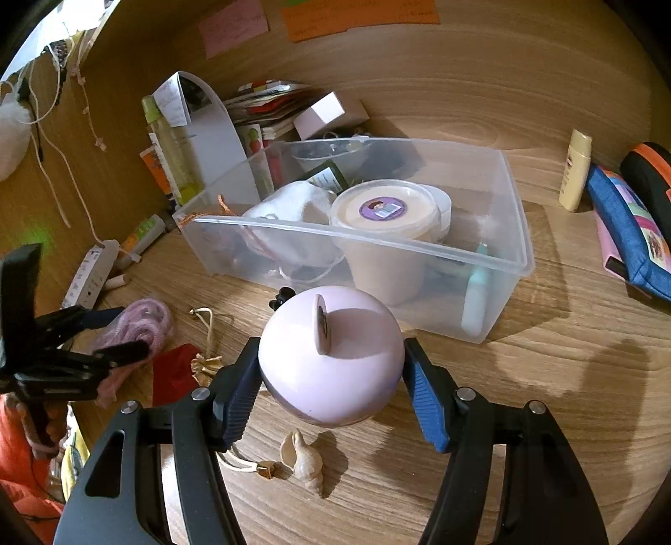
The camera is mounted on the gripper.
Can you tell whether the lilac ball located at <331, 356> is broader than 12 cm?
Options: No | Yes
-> No
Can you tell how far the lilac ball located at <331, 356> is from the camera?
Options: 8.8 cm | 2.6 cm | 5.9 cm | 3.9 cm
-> 8.8 cm
